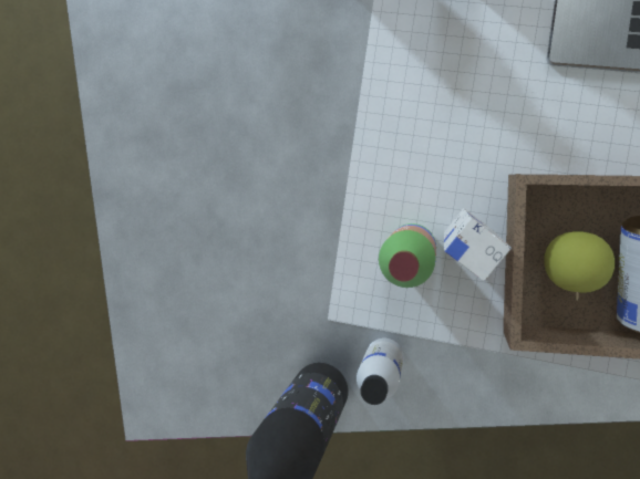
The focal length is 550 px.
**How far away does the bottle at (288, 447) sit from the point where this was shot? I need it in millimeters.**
Approximately 547 mm

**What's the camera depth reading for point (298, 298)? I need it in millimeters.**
Approximately 748 mm

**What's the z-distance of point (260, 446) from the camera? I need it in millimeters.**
Approximately 551 mm

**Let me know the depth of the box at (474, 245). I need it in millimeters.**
Approximately 506 mm

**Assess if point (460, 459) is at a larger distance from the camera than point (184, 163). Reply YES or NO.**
YES

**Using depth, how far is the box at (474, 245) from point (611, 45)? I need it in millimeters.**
Approximately 324 mm

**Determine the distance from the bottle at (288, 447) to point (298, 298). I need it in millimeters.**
Approximately 236 mm

